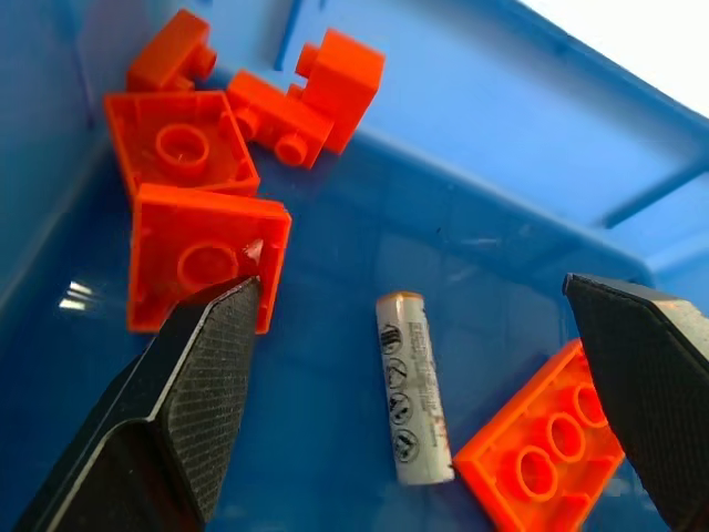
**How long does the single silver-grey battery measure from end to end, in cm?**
approximately 5.4 cm

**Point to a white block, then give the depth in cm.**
not in view

